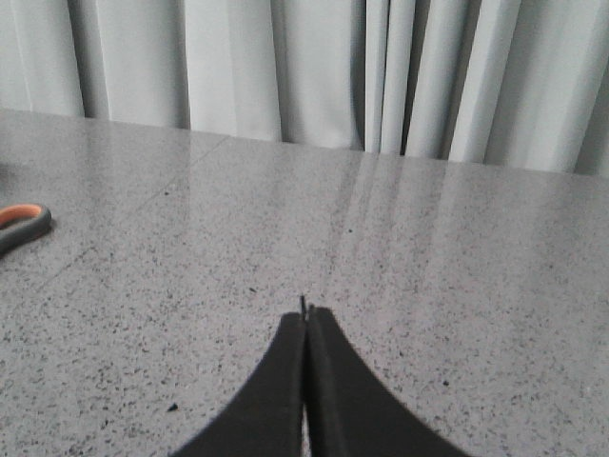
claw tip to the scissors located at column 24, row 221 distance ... 0.326 m.
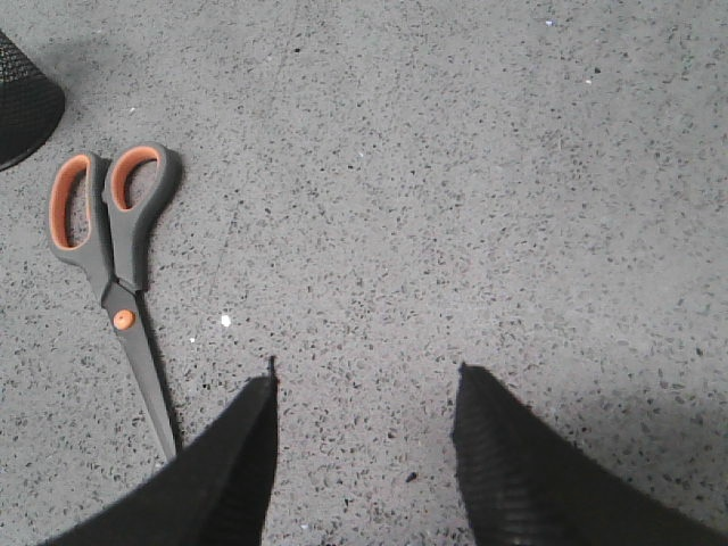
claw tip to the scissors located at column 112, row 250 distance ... 0.228 m.
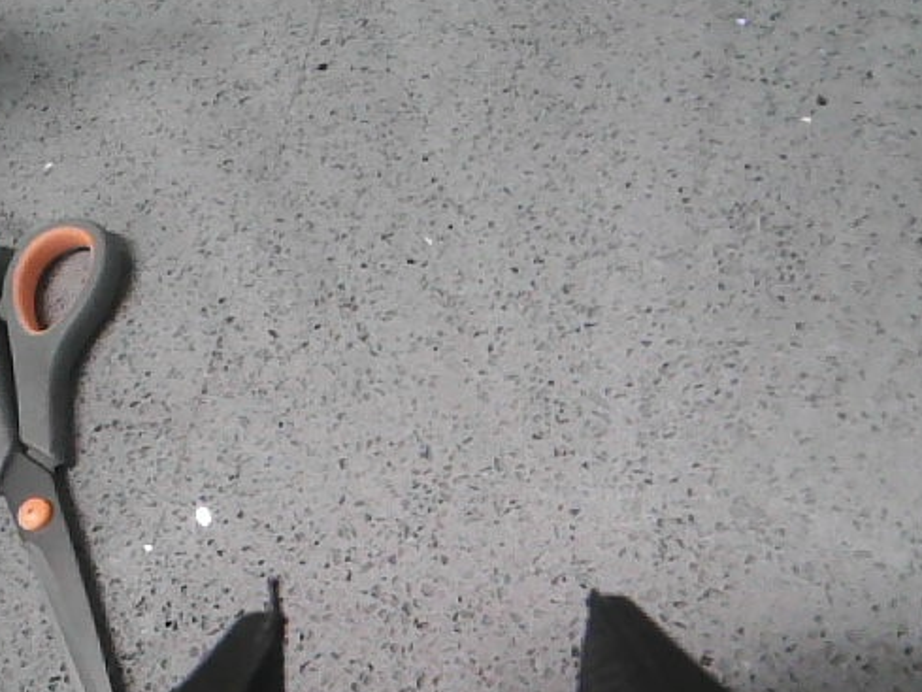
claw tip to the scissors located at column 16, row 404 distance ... 0.228 m.
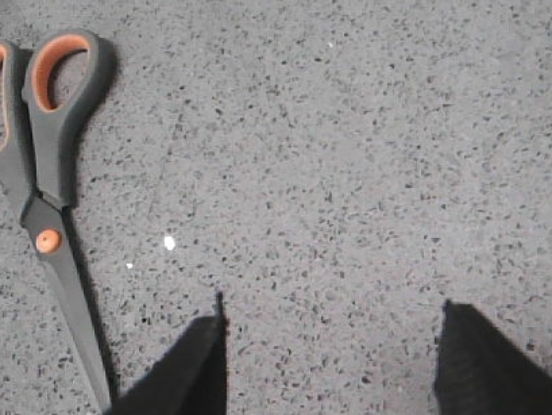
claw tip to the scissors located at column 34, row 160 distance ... 0.229 m.
